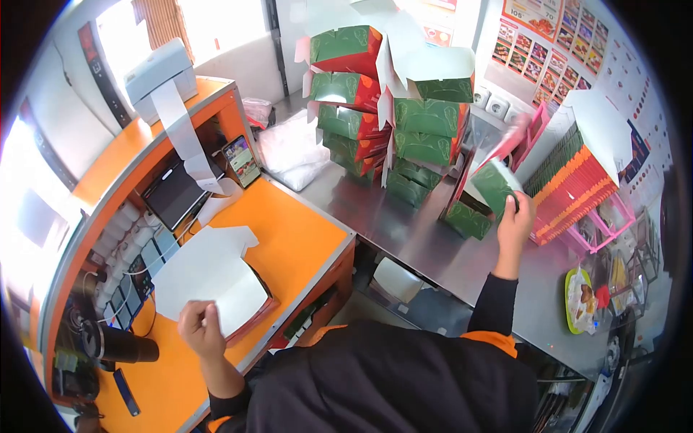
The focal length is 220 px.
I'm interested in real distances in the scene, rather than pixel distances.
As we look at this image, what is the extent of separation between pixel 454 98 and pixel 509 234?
0.909 feet

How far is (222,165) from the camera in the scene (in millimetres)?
611

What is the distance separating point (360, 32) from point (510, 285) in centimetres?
95.6

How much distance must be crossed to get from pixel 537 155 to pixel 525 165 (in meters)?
0.060

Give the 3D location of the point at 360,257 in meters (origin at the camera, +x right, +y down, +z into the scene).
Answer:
(0.121, 0.214, 1.265)

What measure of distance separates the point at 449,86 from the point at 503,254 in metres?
0.323

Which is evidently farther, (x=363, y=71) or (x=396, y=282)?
(x=396, y=282)

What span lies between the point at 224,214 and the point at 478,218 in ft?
2.237

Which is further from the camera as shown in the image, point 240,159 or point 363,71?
point 240,159

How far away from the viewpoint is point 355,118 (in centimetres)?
40.6

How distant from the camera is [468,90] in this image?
0.310 meters

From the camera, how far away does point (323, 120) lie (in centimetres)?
44.9

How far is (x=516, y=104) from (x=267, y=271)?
3.423 feet

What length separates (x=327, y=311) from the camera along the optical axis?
1.144m

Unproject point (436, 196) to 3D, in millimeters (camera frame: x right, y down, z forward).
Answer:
(291, -73, 621)

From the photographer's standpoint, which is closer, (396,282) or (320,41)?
(320,41)

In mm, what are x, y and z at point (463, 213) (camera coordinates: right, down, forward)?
(287, -15, 460)

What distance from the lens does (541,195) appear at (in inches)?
16.81

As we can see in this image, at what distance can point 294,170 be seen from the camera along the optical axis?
0.656m

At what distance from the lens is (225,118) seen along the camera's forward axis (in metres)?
0.473

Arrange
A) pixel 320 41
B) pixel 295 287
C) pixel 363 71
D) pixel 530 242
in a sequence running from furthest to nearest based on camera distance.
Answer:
pixel 530 242
pixel 295 287
pixel 363 71
pixel 320 41

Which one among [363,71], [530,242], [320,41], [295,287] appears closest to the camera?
[320,41]

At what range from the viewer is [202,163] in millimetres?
453
